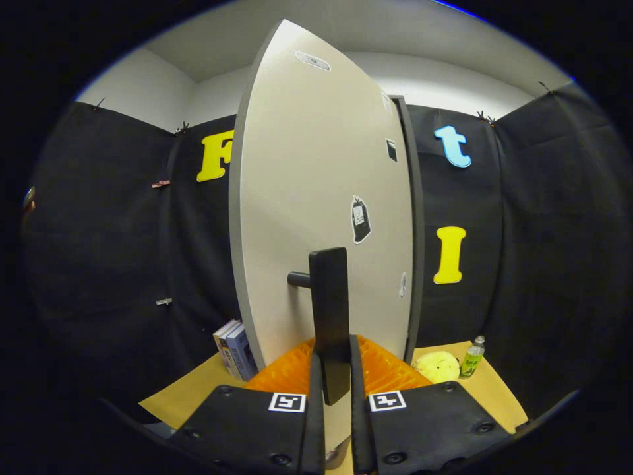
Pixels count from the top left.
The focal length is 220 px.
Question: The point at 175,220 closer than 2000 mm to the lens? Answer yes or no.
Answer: yes

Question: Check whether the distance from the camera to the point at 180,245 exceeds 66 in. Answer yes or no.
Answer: no

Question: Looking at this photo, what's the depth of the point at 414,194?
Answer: 36.2 cm

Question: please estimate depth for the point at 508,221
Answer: 72.0 cm

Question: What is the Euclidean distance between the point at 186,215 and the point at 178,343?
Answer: 78.9 cm

